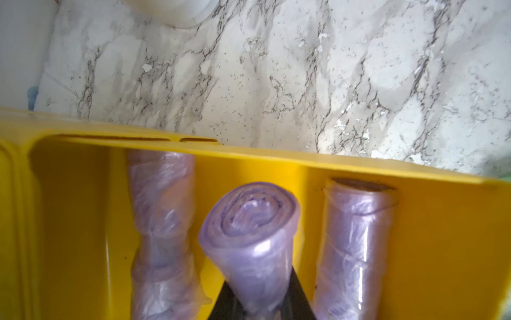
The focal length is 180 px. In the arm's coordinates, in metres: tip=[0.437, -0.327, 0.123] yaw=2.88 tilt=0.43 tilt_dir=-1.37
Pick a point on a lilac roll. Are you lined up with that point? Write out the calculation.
Lilac roll: at (245, 257)
Where the gripper would land: (277, 203)
Gap right in the picture ≈ 0.003 m
Gap up in the picture ≈ 0.026 m (measured parallel to the ground, though from here the point appears below the landing spot)
Picture right, in the arm's axes = (cos(yaw), sin(yaw)) = (cos(2.88), sin(2.88)) = (-0.966, 0.259)
Picture up, in the arm's axes = (-sin(yaw), cos(yaw)) = (-0.259, -0.966)
Move = gap right × picture right + gap up × picture up = 0.003 × (-0.966, 0.259) + 0.026 × (-0.259, -0.966) = (-0.010, -0.024) m
New position = tip + move = (0.437, -0.327) + (-0.010, -0.024) = (0.427, -0.351) m
Distance to move = √((-0.010)² + (-0.024)²) = 0.026 m
Lined up (within 0.02 m)? 0.026 ≥ 0.02, so no
